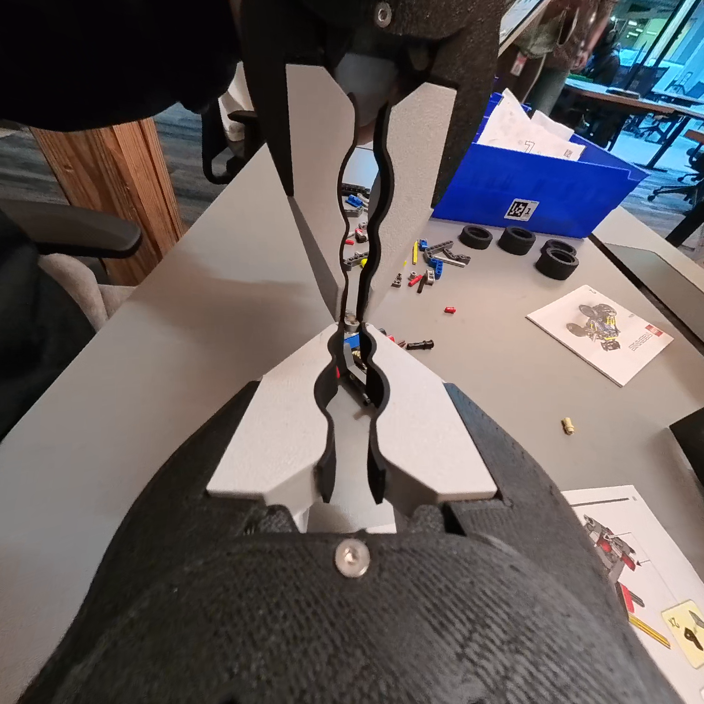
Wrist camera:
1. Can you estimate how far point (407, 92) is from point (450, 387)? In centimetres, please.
around 11.6 centimeters
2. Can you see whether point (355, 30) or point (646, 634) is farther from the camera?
point (646, 634)
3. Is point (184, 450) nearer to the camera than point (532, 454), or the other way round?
point (184, 450)
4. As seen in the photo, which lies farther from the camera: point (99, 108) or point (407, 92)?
point (99, 108)
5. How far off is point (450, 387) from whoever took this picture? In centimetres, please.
around 9.3 centimeters
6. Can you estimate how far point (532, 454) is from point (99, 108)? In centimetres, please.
around 39.5 centimeters
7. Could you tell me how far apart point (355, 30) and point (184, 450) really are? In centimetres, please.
around 14.0 centimeters
